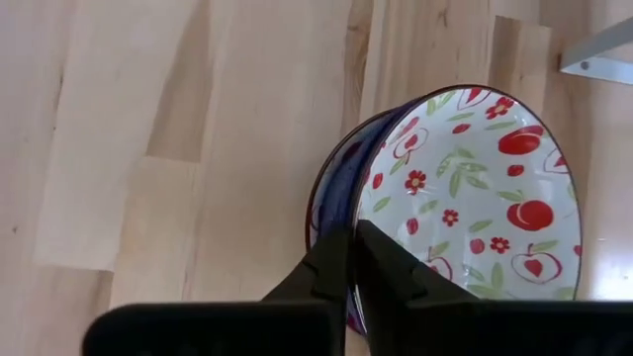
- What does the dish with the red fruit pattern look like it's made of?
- It seems to be made of glazed ceramic.
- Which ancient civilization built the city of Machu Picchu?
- Machu Picchu was built by the Inca civilization.
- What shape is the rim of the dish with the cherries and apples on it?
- The rim is round.
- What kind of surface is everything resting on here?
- The things are resting on a light wooden surface made of joined planks.
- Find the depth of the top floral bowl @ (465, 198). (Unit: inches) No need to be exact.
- approx. 7 inches
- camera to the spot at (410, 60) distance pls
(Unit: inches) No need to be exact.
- approx. 8 inches
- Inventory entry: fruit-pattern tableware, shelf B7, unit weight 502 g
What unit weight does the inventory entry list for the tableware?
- 502 g
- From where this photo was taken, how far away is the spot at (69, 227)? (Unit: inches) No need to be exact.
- approx. 7 inches
